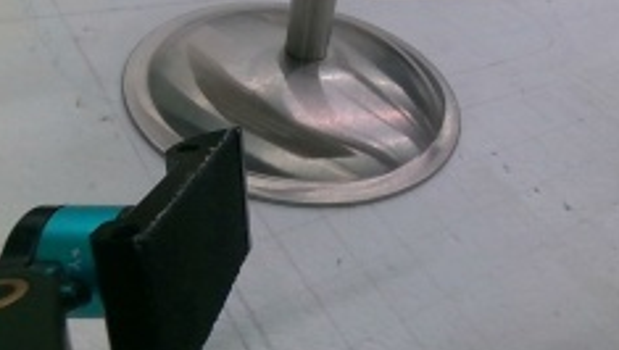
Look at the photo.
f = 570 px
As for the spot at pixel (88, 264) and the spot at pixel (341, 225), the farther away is the spot at pixel (341, 225).
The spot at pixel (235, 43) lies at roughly twenty-eight centimetres from the camera.
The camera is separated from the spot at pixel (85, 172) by twenty-one centimetres.
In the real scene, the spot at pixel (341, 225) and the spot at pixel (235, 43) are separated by twelve centimetres, point to point.
